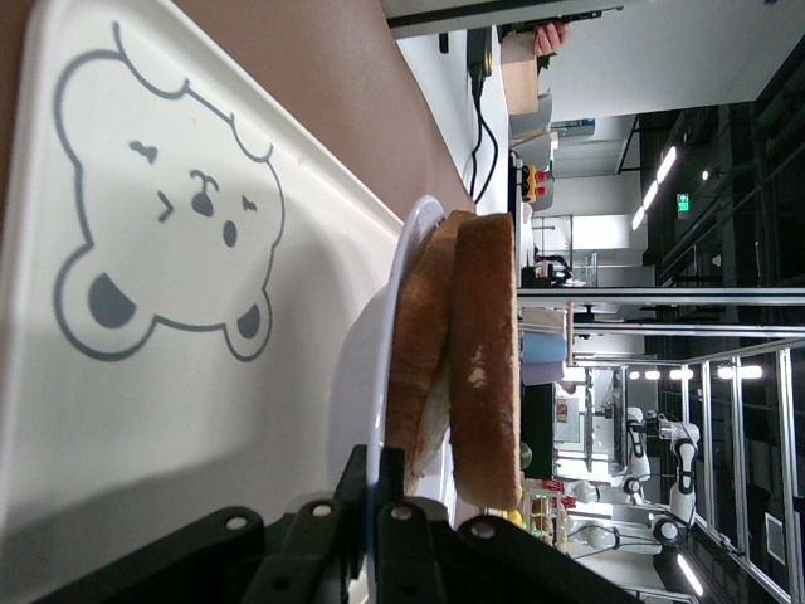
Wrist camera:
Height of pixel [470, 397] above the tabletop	104 mm
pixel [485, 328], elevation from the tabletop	108 mm
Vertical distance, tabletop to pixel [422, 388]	88 mm
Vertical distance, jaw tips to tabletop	70 mm
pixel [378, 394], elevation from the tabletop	79 mm
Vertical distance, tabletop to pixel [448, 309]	95 mm
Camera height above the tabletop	127 mm
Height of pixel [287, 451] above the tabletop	0 mm
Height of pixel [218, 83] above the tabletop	0 mm
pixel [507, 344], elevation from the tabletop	115 mm
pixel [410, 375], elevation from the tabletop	84 mm
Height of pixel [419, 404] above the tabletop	87 mm
